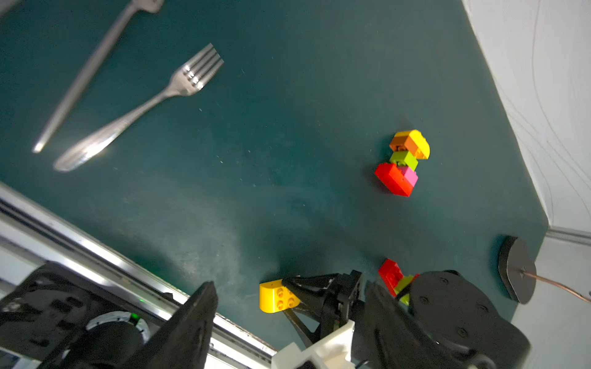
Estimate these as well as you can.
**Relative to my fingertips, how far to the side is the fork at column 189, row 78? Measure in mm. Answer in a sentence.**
The lateral shift required before the jaws line up with the fork at column 189, row 78 is 116 mm left.

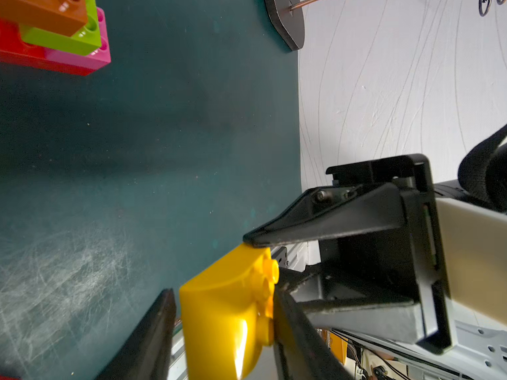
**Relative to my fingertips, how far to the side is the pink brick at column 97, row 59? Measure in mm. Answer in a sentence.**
The lateral shift required before the jaws line up with the pink brick at column 97, row 59 is 84 mm left.

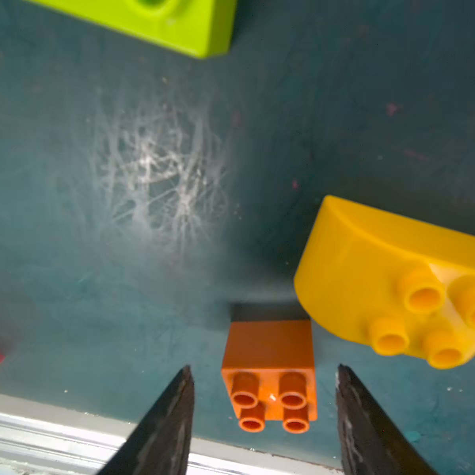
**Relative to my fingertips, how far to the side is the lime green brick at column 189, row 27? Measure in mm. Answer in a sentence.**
The lateral shift required before the jaws line up with the lime green brick at column 189, row 27 is 12 mm left.

